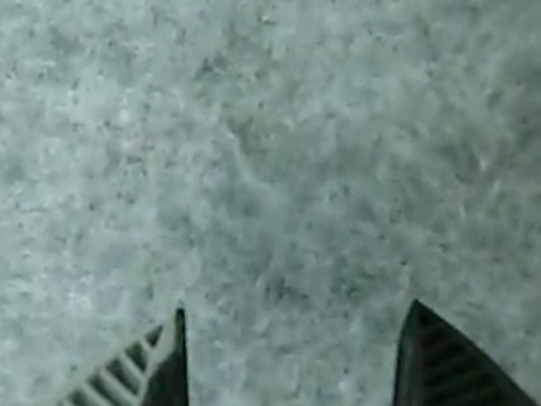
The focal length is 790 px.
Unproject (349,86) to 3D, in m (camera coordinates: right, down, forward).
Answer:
(0.013, -0.019, 0.130)

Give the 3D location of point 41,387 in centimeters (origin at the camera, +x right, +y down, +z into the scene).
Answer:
(-4.0, 3.2, 13.7)

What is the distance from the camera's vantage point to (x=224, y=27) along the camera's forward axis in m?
0.129

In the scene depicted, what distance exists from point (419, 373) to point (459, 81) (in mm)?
50

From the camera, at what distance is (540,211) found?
0.132 meters

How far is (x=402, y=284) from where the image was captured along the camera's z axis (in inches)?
5.26

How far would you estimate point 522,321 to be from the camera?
0.134 meters

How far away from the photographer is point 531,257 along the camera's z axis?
0.133m

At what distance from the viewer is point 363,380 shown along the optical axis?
0.135 meters

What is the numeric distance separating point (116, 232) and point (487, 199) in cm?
6.2

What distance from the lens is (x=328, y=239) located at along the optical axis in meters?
0.133

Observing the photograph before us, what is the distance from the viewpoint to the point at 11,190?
134 millimetres

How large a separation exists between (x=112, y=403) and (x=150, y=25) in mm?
61

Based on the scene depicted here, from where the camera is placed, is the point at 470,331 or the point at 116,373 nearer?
the point at 116,373

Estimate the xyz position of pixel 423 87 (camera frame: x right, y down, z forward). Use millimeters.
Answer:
(25, -19, 130)

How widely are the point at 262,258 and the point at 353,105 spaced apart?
30mm

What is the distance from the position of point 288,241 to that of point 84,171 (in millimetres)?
36

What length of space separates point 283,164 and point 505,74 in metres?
0.039

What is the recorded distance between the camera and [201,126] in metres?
0.131
